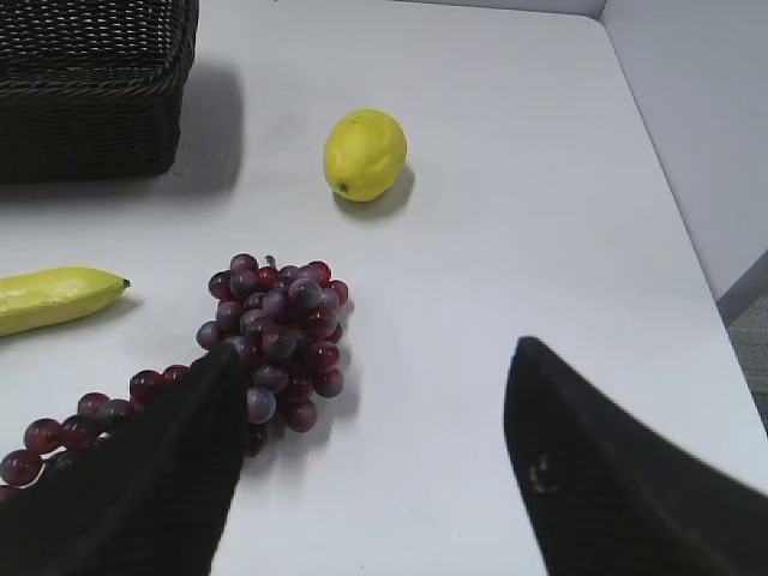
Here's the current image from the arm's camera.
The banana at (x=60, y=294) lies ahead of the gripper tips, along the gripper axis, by 23 cm.
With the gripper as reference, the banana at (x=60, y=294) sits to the left.
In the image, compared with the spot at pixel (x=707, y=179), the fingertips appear lower.
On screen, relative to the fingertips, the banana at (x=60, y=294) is higher.
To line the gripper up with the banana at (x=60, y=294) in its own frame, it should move 19 cm left and 9 cm down.
